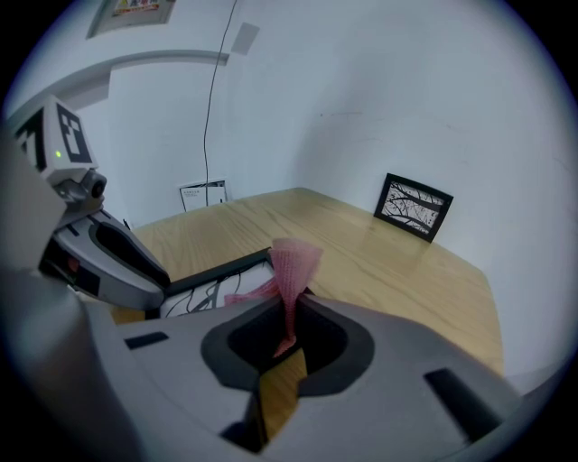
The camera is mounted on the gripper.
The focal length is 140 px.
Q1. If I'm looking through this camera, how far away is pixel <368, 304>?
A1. The depth is 4.7 inches.

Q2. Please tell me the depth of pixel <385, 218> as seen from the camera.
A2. 11.2 inches.

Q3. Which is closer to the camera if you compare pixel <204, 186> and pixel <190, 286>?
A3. Closer: pixel <190, 286>

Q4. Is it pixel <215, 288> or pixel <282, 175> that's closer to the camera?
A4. That would be pixel <215, 288>.

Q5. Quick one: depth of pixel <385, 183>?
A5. Somewhere near 10.4 inches.

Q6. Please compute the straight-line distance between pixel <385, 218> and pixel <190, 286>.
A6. My estimate is 14.9 inches.

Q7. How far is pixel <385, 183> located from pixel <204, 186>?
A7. Estimated: 34.2 inches.

